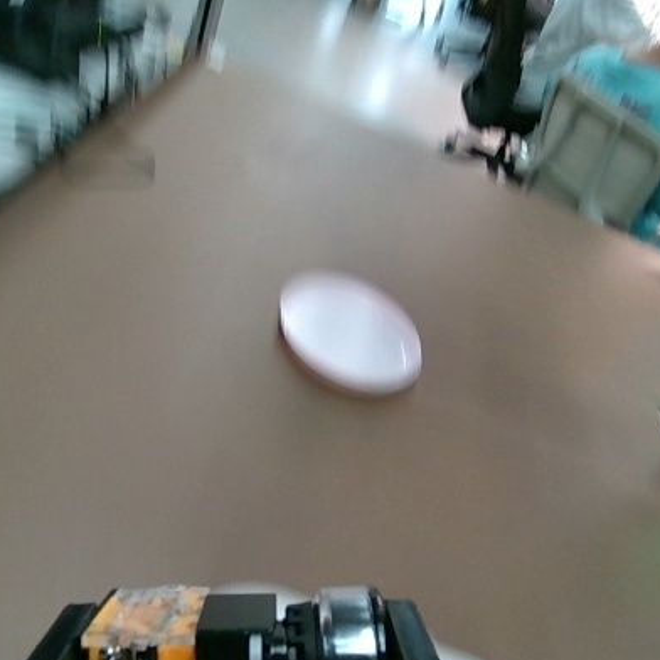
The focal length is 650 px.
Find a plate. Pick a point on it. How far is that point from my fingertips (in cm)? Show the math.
Where the fingertips would meet: at (242, 629), depth ≈ 16.4 cm
Plate: at (347, 332), depth ≈ 83.7 cm
Ahead = object depth - fingertip depth = 83.7 - 16.4 = 67.3 cm
Right of the fingertips ≈ 9.3 cm
Down from the fingertips ≈ -12.6 cm
Total distance = √(ahead² + right² + down²) = √(67.3² + 9.3² + (-12.6)²) = 69.1 cm
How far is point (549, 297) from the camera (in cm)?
111.9
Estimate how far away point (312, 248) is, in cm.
98.3
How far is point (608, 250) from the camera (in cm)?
136.6
